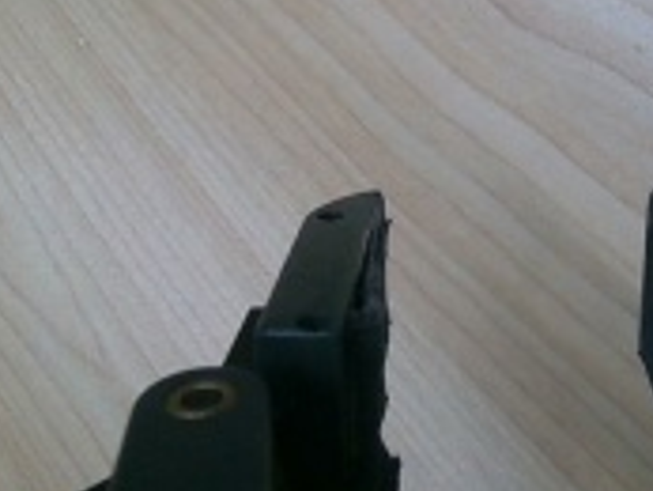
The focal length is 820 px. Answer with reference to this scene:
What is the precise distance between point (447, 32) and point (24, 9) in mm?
98

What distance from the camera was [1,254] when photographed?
0.184m

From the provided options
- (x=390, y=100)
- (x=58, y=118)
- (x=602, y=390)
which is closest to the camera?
(x=602, y=390)

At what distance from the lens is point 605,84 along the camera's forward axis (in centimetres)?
15.2

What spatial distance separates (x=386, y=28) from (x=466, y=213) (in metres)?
0.043

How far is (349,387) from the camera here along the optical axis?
0.076 meters

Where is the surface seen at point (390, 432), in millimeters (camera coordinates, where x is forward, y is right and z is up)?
(153, 12, -34)

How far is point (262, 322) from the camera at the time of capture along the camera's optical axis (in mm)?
76

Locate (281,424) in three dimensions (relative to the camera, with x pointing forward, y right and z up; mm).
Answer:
(75, -4, -16)

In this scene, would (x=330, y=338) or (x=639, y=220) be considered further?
(x=639, y=220)

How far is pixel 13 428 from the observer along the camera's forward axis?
176mm

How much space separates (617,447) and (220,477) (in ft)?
0.326

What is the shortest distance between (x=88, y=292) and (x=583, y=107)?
0.106 meters

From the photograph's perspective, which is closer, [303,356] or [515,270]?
[303,356]

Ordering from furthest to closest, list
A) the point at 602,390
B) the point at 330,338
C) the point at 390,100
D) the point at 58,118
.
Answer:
the point at 58,118
the point at 390,100
the point at 602,390
the point at 330,338

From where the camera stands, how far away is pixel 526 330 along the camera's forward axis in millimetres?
149

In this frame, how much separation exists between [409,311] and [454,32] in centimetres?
5.7

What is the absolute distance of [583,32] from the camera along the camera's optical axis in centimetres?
15.5

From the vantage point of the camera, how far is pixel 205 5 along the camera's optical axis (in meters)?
0.181

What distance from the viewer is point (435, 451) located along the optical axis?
0.492 ft

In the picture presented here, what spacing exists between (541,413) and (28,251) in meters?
0.111

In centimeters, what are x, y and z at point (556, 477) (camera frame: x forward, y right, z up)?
(14.3, 4.1, -4.1)
